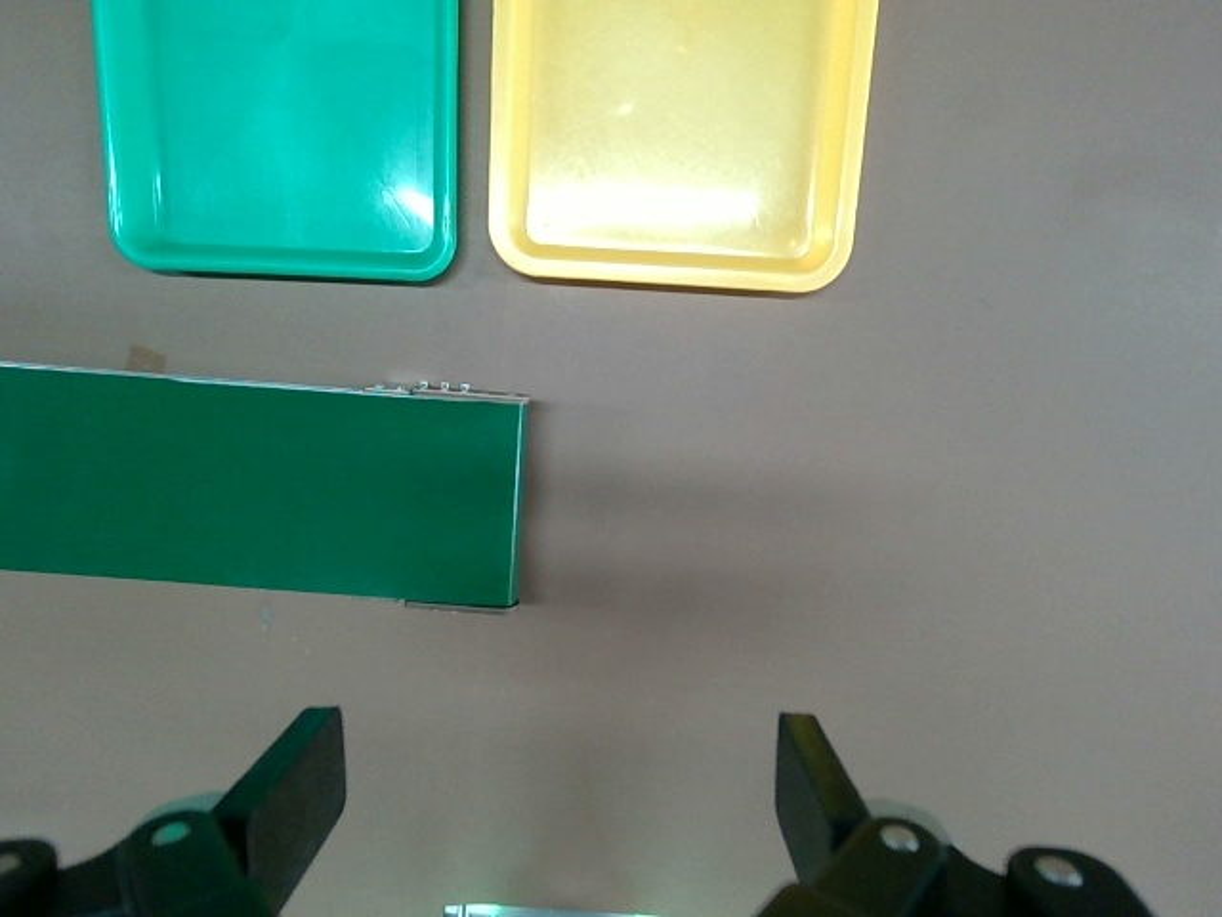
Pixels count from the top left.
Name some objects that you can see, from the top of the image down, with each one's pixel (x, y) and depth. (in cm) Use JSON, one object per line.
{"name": "green plastic tray", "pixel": [317, 138], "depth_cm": 54.4}
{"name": "yellow plastic tray", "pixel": [718, 144], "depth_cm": 54.6}
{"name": "green plastic tray", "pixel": [377, 493], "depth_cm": 52.3}

